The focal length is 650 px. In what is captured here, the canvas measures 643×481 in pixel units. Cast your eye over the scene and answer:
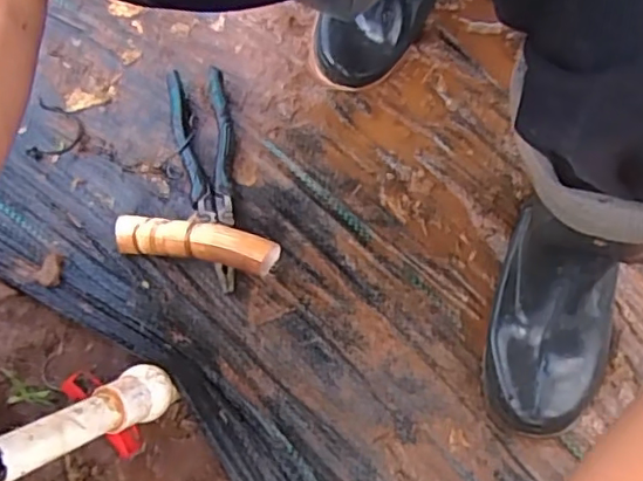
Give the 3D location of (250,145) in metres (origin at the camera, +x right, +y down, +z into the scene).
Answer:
(-0.068, -0.090, 0.620)

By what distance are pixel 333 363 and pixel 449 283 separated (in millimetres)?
126

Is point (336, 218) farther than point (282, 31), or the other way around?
point (282, 31)

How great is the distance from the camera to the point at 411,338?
0.558 m

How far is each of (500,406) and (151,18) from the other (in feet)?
1.671

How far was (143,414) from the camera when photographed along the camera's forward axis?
0.452 metres

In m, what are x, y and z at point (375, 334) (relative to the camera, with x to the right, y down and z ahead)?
(0.046, 0.080, 0.557)

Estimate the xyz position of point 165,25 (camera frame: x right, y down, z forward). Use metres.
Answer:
(-0.162, -0.224, 0.679)

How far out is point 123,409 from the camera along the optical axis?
1.430 feet

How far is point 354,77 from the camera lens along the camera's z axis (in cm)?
64.3

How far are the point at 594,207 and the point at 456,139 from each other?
0.323 metres

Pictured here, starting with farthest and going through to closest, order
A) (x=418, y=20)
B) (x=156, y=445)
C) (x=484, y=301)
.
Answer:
(x=418, y=20) > (x=484, y=301) > (x=156, y=445)

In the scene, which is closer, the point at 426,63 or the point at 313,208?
the point at 313,208

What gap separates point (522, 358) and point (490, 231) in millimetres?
122

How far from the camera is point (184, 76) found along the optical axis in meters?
0.647

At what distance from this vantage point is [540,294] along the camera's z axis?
516 mm

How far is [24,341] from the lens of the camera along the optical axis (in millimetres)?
519

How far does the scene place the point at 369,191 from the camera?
0.611 metres

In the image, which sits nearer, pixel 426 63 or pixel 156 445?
pixel 156 445

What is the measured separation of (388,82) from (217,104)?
171 millimetres

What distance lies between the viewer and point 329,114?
2.100ft

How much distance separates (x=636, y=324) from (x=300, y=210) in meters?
0.311

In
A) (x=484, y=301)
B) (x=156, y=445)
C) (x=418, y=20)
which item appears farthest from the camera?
(x=418, y=20)
